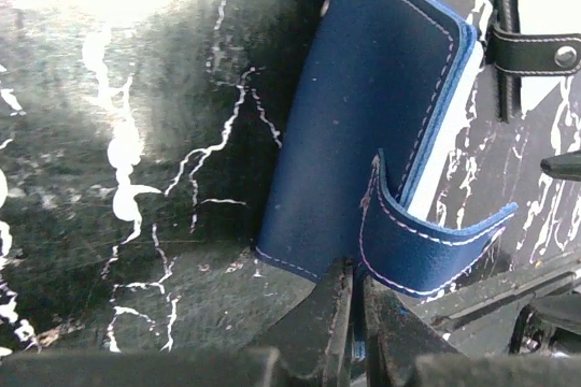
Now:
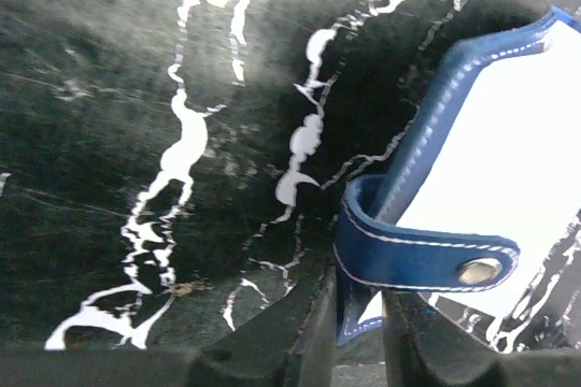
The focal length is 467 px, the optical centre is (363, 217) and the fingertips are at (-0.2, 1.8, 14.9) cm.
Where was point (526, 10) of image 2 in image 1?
out of view
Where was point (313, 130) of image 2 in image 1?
[129, 139]
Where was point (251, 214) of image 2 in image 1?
[95, 241]
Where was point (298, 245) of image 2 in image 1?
[164, 257]
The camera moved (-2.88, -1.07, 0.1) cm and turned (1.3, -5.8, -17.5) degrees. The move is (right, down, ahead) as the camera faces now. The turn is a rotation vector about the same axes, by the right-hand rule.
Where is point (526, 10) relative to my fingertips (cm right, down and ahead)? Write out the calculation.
Match in image 1: out of view, so can't triangulate
Depth ~ 15.6 cm
Right of the camera = (x - centre x) * depth / focal length = (526 - 363) * 15.6 / 467 = 5.4 cm
Down from the camera = (y - centre y) * depth / focal length = (10 - 217) * 15.6 / 467 = -6.9 cm
From the fingertips = (right, down, depth) - fingertips = (5.4, -6.9, 15.6) - (-0.2, 1.8, 14.9) = (5.6, -8.7, 0.7) cm
Would the fingertips close on that exact spot? no
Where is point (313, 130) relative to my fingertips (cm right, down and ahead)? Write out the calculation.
Match in image 1: (129, 139)
Lens distortion: small
Without the rotation = (129, 139) rotated by (-1.3, 5.8, 17.5) degrees = (216, 96)
Shift in x = 216 - 313 = -97 px
Pixels from centre = 216 - 363 = -147 px
Depth = (focal length * move right - pixels from centre * move ahead) / shift = (467 * (-2.88) - (-147) * 0.1) / (-97) = (-1344.96 - (-14.7)) / (-97) = -1330.26 / (-97) = 13.7 cm
Right of the camera = (x - centre x) * depth / focal length = (313 - 363) * 13.7 / 467 = -1.5 cm
Down from the camera = (y - centre y) * depth / focal length = (130 - 217) * 13.7 / 467 = -2.6 cm
From the fingertips = (right, down, depth) - fingertips = (-1.5, -2.6, 13.7) - (-0.2, 1.8, 14.9) = (-1.3, -4.4, -1.2) cm
Would the fingertips close on that exact spot? no
